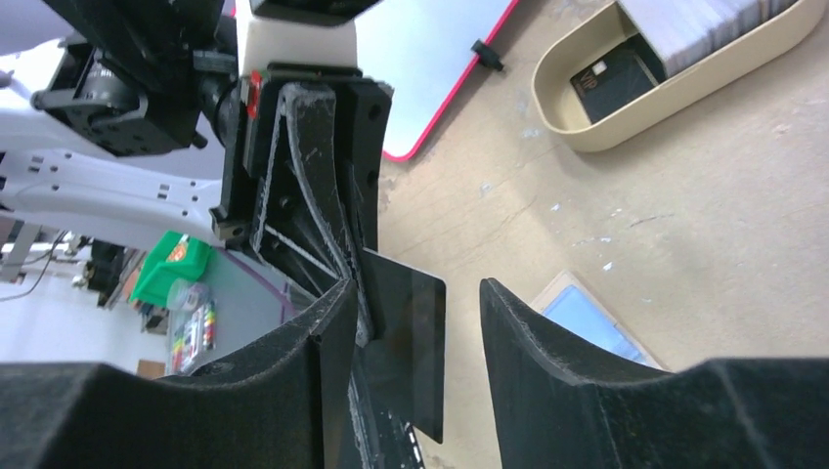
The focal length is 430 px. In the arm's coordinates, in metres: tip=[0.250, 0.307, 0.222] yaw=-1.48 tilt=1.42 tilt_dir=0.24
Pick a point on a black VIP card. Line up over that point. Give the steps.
Black VIP card: pixel (626, 73)
Where the gripper would land: (629, 366)
Error right in the picture ≈ 0.051 m
Error up in the picture ≈ 0.230 m
Picture right, in the arm's axes = (cos(yaw), sin(yaw)) = (cos(-1.48), sin(-1.48)) = (0.091, -0.996)
Picture up, in the arm's axes = (-sin(yaw), cos(yaw)) = (0.996, 0.091)
Move = error right · picture right + error up · picture up = 0.051 · (0.091, -0.996) + 0.230 · (0.996, 0.091) = (0.234, -0.030) m
Goal = tip + move = (0.250, 0.307) + (0.234, -0.030) = (0.484, 0.277) m
Distance to move = √(0.234² + (-0.030)²) = 0.236 m
Lined up before moving (within 0.02 m)? 0.236 ≥ 0.02, so no
